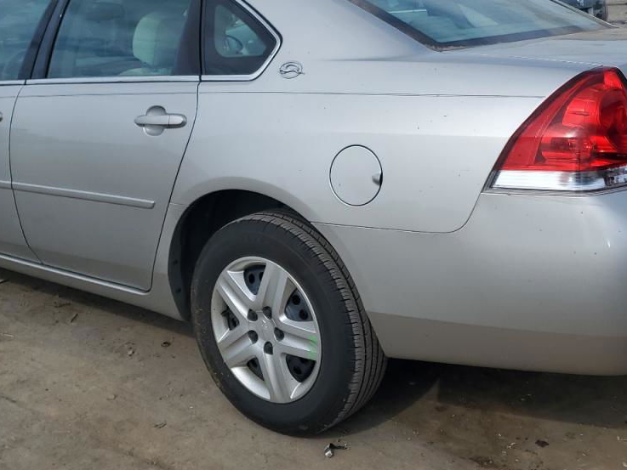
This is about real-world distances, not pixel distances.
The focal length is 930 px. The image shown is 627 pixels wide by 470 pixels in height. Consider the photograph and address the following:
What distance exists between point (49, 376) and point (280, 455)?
1155 millimetres

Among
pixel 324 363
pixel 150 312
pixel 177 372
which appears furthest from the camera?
pixel 150 312

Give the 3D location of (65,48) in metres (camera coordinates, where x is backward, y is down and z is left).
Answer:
(-3.73, -0.76, 1.01)

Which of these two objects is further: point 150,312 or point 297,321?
point 150,312

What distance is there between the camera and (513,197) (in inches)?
95.3

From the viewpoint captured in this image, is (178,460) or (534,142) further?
(178,460)

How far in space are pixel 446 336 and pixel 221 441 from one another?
3.01 ft

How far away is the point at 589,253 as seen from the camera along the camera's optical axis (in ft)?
7.71

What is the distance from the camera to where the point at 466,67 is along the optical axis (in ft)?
8.59

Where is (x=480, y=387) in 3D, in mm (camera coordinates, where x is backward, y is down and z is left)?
(-3397, 554, -605)

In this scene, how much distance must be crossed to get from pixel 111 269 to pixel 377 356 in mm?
1226

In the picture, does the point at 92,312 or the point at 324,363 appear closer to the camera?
the point at 324,363

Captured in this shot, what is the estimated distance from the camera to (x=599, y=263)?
7.70ft

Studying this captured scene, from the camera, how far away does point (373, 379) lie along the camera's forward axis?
2.90 meters

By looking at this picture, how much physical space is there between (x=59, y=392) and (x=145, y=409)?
396mm

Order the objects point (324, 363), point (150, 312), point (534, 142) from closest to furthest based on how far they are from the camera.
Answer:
point (534, 142)
point (324, 363)
point (150, 312)

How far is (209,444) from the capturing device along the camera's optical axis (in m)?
3.11

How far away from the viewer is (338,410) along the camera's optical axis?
2906 mm

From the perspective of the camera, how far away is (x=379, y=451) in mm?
2998

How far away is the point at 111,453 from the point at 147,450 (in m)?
0.12

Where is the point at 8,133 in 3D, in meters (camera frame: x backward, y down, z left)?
(-3.81, -0.42, 1.27)

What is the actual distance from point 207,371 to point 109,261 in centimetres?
58

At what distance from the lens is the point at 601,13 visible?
1218 centimetres
